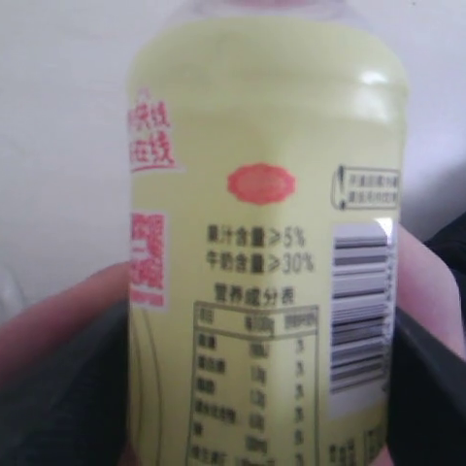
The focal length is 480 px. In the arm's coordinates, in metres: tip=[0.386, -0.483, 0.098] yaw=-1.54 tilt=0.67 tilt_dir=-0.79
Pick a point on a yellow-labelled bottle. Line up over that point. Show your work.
Yellow-labelled bottle: at (265, 243)
Spot straight below the gripper: (263, 338)
Error right in the image ≈ -0.023 m
Error up in the image ≈ 0.024 m
Image right, in the arm's axes = (cos(yaw), sin(yaw)) = (cos(-1.54), sin(-1.54)) = (0.031, -1.000)
Image up, in the arm's axes = (-sin(yaw), cos(yaw)) = (1.000, 0.031)
Move = error right · image right + error up · image up = -0.023 · (0.031, -1.000) + 0.024 · (1.000, 0.031) = (0.023, 0.024) m
Goal = tip + move = (0.386, -0.483) + (0.023, 0.024) = (0.409, -0.459) m
Distance to move = √(0.023² + 0.024²) = 0.033 m
Lined up before the move (within 0.02 m)? 0.033 ≥ 0.02, so no
